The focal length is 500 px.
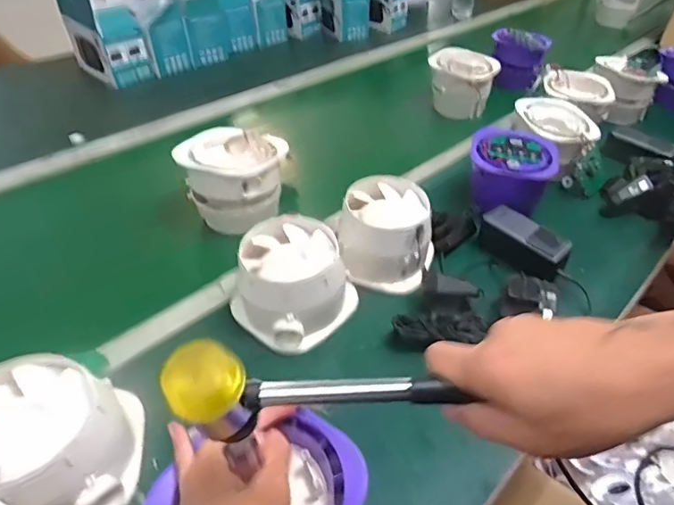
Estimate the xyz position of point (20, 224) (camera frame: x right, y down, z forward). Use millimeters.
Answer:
(-421, -40, 767)

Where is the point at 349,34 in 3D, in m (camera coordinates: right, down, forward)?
(0.037, -0.564, 1.284)

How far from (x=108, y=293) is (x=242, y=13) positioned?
0.718 meters

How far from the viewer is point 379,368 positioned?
1.938 feet

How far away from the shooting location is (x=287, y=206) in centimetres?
87.6

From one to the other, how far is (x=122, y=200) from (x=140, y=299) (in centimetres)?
14.9

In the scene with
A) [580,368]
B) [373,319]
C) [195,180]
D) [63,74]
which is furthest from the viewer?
[63,74]

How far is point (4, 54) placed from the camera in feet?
4.973

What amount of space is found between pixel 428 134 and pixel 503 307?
60.6cm

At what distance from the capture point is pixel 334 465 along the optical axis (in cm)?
41.4

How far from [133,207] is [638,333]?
72.4 cm

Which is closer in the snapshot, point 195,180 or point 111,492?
point 111,492

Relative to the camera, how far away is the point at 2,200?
29.77 inches

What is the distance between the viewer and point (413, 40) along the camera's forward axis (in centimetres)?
138.3

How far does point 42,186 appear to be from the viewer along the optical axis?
0.771 meters

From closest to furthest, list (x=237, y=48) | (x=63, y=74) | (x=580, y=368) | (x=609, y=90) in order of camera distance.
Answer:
1. (x=580, y=368)
2. (x=609, y=90)
3. (x=237, y=48)
4. (x=63, y=74)

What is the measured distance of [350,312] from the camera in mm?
658

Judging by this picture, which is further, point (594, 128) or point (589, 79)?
point (589, 79)

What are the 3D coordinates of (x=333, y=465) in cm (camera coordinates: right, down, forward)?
(0.0, 17.2, 41.5)

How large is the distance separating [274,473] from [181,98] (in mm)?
1255

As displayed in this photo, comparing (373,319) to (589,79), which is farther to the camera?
(589,79)

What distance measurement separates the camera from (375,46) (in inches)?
54.62

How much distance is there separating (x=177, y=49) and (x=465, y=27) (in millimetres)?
781
